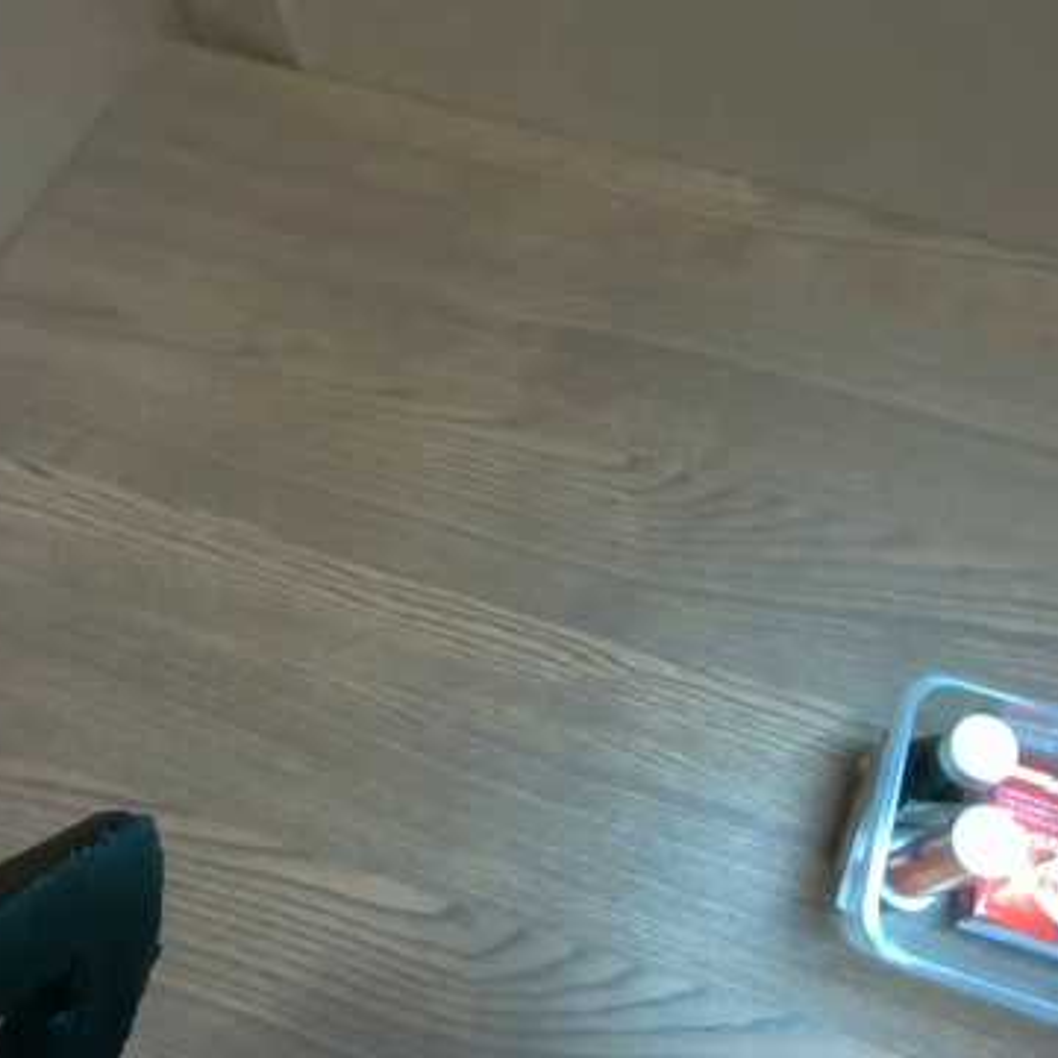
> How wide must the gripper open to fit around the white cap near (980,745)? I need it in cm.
3.4cm.
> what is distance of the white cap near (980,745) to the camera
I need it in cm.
42.2cm.
